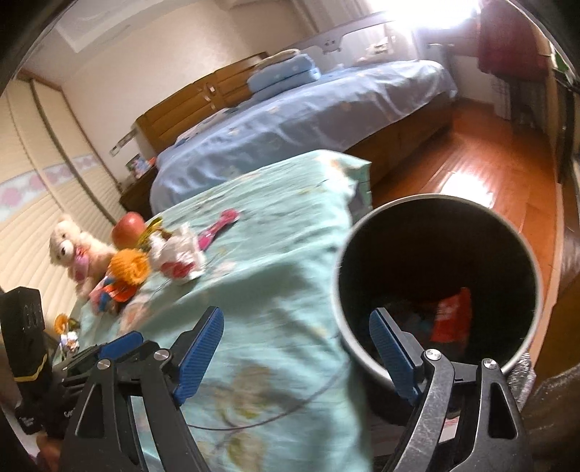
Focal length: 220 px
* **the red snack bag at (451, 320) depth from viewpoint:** 200 mm
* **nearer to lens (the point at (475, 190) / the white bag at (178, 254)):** the white bag at (178, 254)
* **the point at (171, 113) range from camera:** 1772 mm
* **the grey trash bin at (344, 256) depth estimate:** 204 mm
